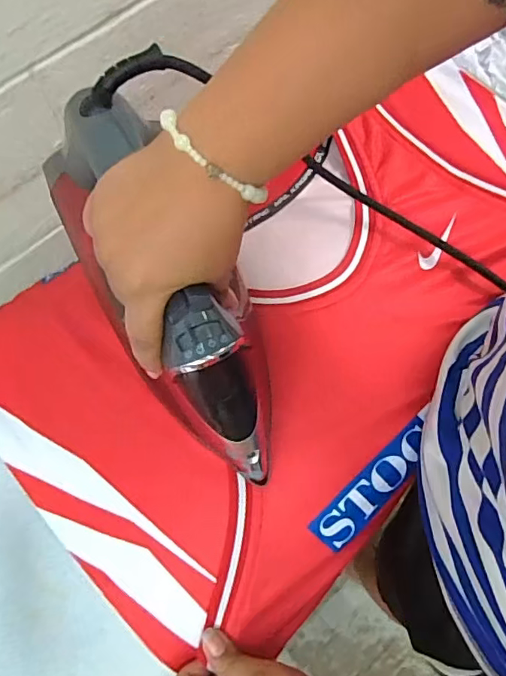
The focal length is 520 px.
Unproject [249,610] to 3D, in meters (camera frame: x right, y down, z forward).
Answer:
(-0.001, 0.204, 0.395)

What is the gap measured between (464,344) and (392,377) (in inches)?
2.72

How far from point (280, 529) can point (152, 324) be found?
0.199 meters

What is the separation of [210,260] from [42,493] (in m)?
0.254

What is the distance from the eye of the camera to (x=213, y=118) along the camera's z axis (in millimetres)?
255

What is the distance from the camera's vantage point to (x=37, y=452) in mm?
436

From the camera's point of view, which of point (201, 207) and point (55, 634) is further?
point (55, 634)

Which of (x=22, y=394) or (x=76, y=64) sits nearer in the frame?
(x=22, y=394)

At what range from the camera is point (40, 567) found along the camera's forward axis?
1.381 ft

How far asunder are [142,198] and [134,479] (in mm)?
235

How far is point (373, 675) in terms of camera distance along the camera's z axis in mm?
1023

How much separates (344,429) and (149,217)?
24.0 cm

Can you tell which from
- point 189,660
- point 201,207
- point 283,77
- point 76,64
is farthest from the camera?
point 76,64

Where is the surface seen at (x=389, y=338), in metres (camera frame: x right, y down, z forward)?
(0.122, 0.000, 0.449)

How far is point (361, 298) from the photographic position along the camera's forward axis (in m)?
0.458

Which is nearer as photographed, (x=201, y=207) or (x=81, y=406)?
(x=201, y=207)

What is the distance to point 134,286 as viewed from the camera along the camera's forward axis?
0.295 m

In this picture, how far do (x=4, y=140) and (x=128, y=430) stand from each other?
0.330 metres

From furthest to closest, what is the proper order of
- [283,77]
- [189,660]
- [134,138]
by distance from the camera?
1. [189,660]
2. [134,138]
3. [283,77]

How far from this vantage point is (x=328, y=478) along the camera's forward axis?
0.417 m

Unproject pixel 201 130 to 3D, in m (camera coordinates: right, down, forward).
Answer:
(-0.024, -0.102, 0.259)

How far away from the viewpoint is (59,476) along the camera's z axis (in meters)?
0.429

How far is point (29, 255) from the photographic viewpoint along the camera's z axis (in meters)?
0.693
